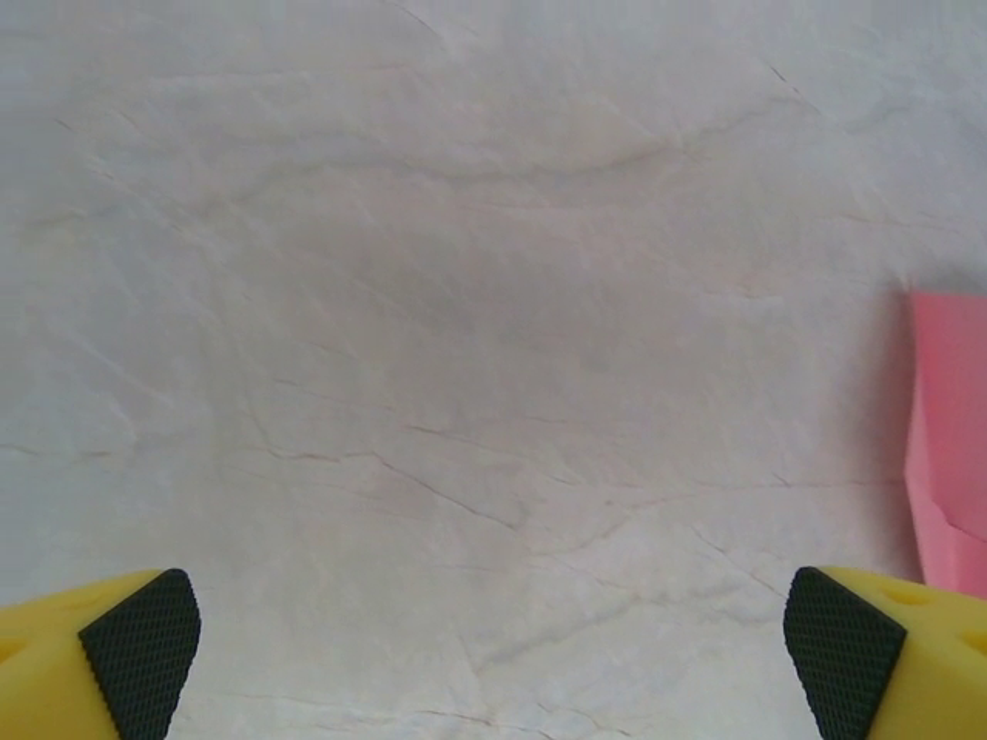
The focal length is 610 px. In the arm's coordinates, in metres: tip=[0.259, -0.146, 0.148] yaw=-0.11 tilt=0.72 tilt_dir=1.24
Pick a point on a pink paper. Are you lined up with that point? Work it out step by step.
Pink paper: pixel (947, 440)
Where the gripper would land if lowered vertically: (421, 556)
Offset right in the image: about 0.227 m
Offset up in the image: about 0.043 m
Image right, in the arm's axes = (cos(yaw), sin(yaw)) = (cos(-0.11), sin(-0.11)) = (0.994, -0.110)
Image up, in the arm's axes = (-sin(yaw), cos(yaw)) = (0.110, 0.994)
Move = offset right * image right + offset up * image up = 0.227 * (0.994, -0.110) + 0.043 * (0.110, 0.994) = (0.230, 0.018) m
Target = tip + move = (0.259, -0.146) + (0.230, 0.018) = (0.489, -0.128) m
Length of the move = sqrt(0.230^2 + 0.018^2) = 0.231 m
Lined up (within 0.02 m)? 0.231 >= 0.02, so no
